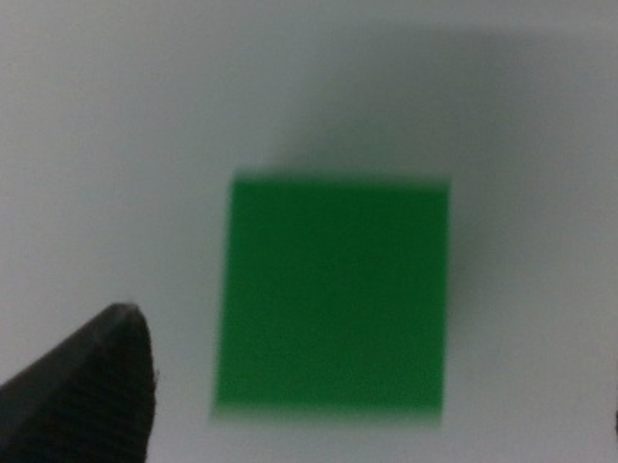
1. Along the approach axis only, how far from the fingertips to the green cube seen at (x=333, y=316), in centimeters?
Roughly 4.2 centimeters ahead of the tips.
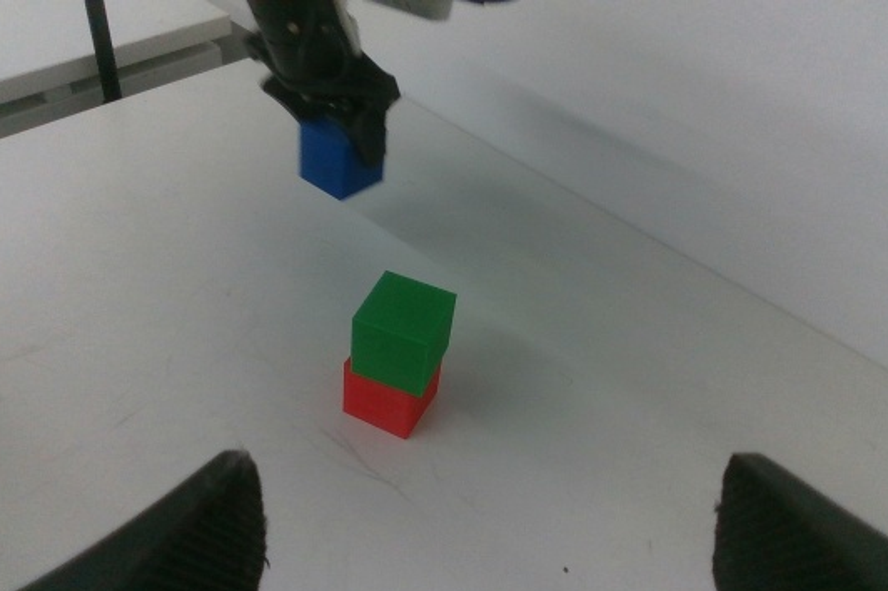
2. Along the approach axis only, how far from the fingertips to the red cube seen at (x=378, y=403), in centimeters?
Roughly 35.3 centimeters ahead of the tips.
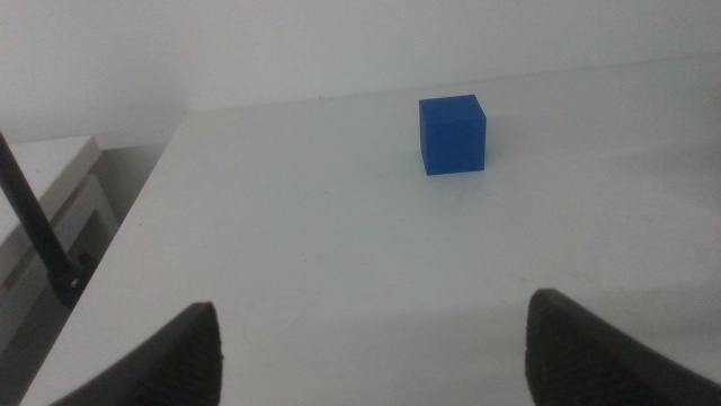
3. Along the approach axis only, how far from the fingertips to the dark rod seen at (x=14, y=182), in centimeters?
Roughly 31.9 centimeters ahead of the tips.
